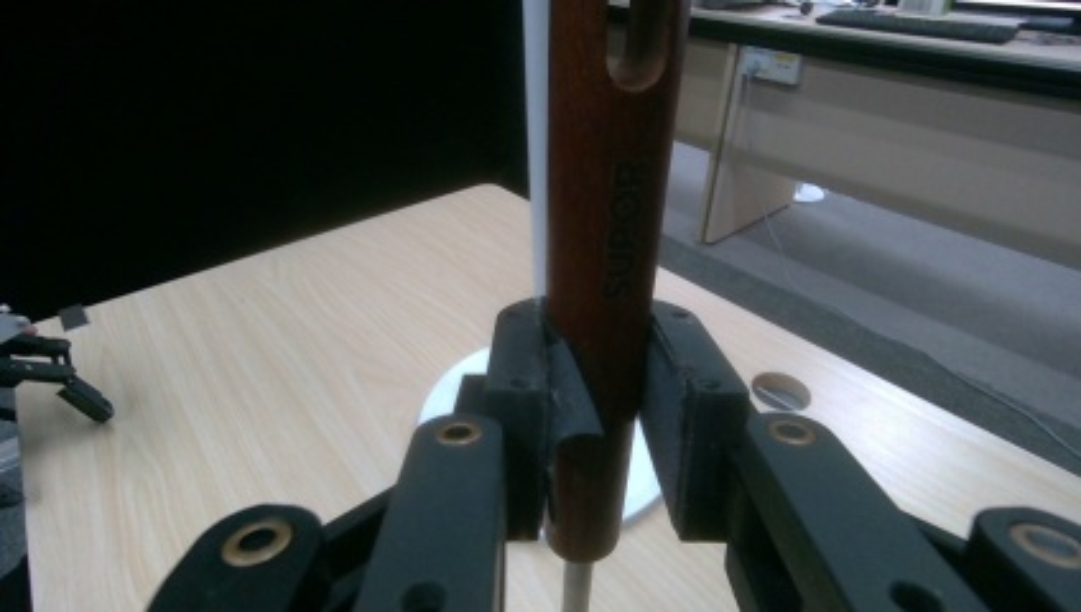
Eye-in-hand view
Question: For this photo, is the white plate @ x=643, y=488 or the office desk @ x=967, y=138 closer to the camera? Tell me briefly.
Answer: the white plate

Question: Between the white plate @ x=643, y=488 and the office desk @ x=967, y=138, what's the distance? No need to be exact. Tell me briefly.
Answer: They're about 1490 mm apart.

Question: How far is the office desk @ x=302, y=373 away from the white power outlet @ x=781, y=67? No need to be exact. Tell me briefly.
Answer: Straight line: 1645 mm.

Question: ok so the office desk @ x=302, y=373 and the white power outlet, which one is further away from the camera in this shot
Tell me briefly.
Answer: My answer is the white power outlet.

